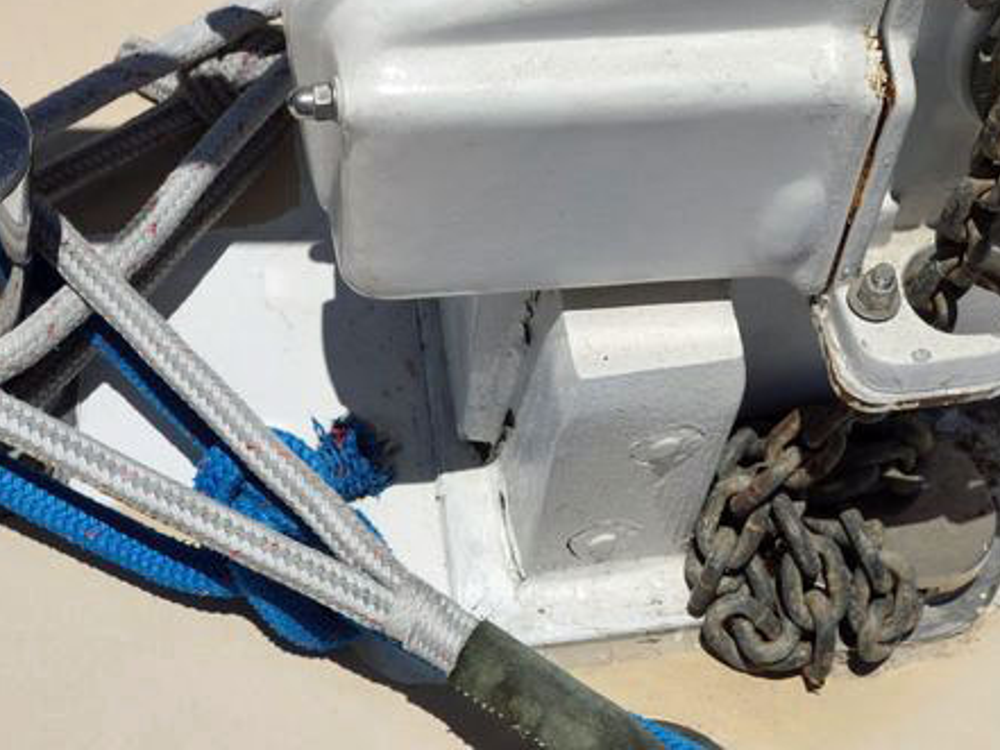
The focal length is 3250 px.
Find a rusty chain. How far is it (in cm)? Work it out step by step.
Position in the image: (803, 551)
Edge pixels: (765, 674), (846, 411)
Size in the image = sqrt((846 - 765)**2 + (674 - 411)**2) = 275 px
True size ~ 11.5 cm
Depth = focal length * true size / size in the image = 3250 * 11.5 / 275 = 135.9 cm
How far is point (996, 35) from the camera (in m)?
1.203
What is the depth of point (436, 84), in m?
1.148
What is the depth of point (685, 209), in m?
1.217
